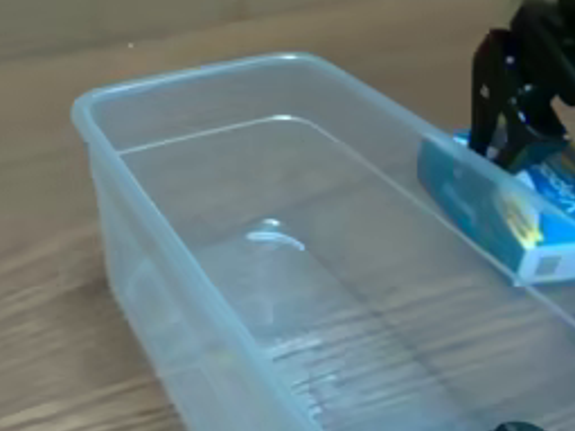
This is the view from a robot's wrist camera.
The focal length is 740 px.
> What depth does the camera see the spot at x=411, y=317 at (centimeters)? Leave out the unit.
37.2
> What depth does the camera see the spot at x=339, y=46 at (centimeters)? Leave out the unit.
64.0
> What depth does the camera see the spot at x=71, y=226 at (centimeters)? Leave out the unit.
40.3
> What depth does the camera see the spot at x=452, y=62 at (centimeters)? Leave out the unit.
62.9
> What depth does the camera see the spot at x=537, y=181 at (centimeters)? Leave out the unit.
40.6
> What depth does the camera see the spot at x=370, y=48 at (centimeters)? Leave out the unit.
64.3
